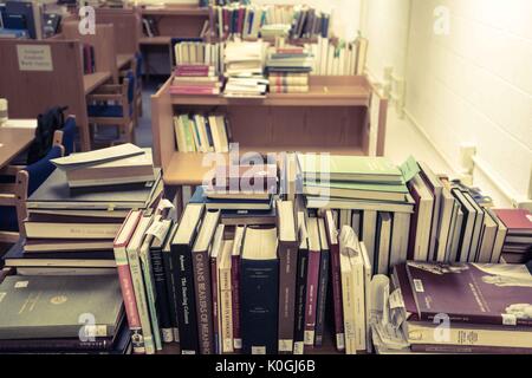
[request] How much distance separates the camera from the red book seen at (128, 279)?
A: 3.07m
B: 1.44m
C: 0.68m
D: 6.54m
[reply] B
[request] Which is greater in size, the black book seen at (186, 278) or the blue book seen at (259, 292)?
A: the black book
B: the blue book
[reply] A
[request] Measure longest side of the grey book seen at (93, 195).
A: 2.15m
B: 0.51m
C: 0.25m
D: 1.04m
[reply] C
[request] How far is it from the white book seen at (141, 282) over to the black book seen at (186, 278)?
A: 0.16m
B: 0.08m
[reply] B
